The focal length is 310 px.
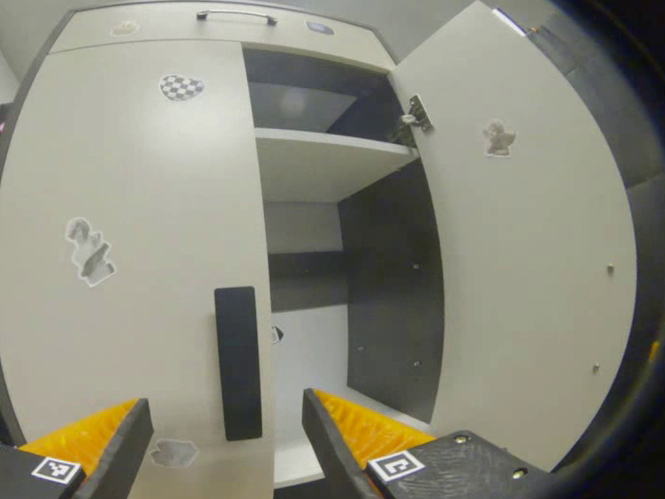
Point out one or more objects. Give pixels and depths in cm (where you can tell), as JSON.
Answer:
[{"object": "pale shoe cabinet", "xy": [206, 20]}, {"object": "dark vertical handle", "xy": [238, 363], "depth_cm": 18.8}]

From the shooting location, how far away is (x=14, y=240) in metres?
0.14

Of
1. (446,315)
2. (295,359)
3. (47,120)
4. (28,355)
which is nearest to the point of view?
(28,355)

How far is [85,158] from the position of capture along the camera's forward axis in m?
0.18

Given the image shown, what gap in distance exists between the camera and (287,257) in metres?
0.56

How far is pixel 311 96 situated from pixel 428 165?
0.720 ft

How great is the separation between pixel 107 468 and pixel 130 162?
251mm

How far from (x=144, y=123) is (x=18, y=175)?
13.5 centimetres

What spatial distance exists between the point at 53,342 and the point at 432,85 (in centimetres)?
52.6

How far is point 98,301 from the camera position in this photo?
177 mm

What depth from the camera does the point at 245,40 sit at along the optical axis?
0.29m

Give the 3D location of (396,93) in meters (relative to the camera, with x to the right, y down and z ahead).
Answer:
(0.119, -0.257, 0.398)

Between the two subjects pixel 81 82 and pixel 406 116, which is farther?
pixel 406 116

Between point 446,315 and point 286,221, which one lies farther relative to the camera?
point 286,221

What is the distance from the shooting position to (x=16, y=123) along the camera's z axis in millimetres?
148

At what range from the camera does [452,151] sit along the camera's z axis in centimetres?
34.3

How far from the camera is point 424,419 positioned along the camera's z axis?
395mm

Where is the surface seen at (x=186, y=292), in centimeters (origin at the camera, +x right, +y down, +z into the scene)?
(-11.1, 3.8, 21.2)
